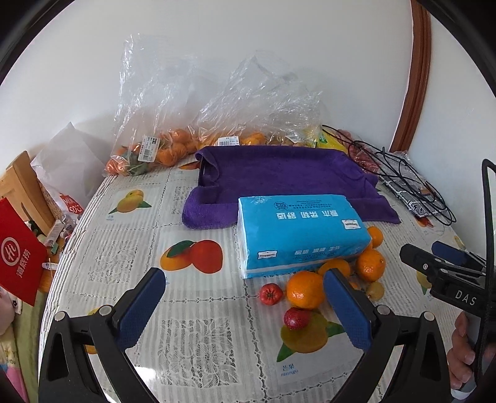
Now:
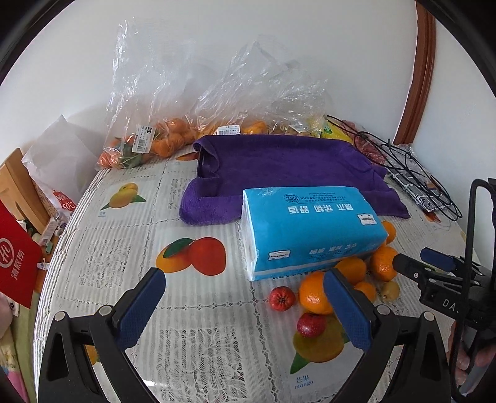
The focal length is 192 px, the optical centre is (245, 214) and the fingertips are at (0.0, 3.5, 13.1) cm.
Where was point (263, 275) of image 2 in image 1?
[254, 273]
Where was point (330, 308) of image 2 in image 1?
[314, 303]
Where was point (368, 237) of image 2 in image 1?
[351, 240]
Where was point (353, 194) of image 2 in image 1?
[340, 201]
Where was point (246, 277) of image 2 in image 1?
[240, 275]
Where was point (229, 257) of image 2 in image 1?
[225, 257]
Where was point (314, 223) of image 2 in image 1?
[300, 227]
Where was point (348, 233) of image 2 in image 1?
[332, 237]
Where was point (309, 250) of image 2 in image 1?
[294, 251]
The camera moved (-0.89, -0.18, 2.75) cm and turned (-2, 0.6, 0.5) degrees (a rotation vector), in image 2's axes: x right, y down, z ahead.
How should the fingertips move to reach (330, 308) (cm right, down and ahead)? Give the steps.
In image 1: (314, 303)
Lens distortion: too large to triangulate
Estimated depth ~ 14.2 cm
Right of the camera ~ 7.5 cm
Down from the camera ~ 8.2 cm
Offset = (right, down, depth) - fingertips = (7.5, 8.2, 14.2) - (0.0, 3.5, 13.1) = (7.5, 4.7, 1.1) cm
Between the fingers? no
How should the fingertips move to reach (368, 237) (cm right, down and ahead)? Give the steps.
In image 1: (351, 240)
Lens distortion: too large to triangulate
Estimated depth ~ 16.9 cm
Right of the camera ~ 12.7 cm
Down from the camera ~ 2.3 cm
Offset = (right, down, depth) - fingertips = (12.7, 2.3, 16.9) - (0.0, 3.5, 13.1) = (12.7, -1.2, 3.8) cm
Between the fingers? no
